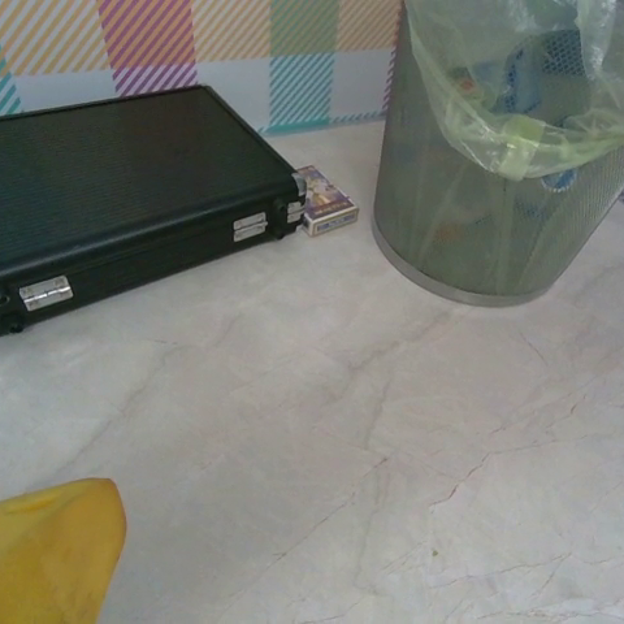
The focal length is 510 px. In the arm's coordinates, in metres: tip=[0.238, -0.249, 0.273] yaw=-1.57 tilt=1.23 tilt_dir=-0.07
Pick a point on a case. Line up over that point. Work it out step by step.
Case: at (96, 200)
Spot straight below the gripper: below the image
Offset right in the image ~ -0.191 m
Offset up in the image ~ 0.309 m
Image right, in the arm's axes = (cos(yaw), sin(yaw)) = (cos(-1.57), sin(-1.57)) = (0.001, -1.000)
Image up, in the arm's axes = (-sin(yaw), cos(yaw)) = (1.000, 0.001)
Move = offset right * image right + offset up * image up = -0.191 * (0.001, -1.000) + 0.309 * (1.000, 0.001) = (0.309, 0.191) m
Target = tip + move = (0.238, -0.249) + (0.309, 0.191) = (0.547, -0.058) m
Distance to move = sqrt(0.309**2 + 0.191**2) = 0.363 m
Lined up to begin with (within 0.02 m)? 0.363 >= 0.02, so no
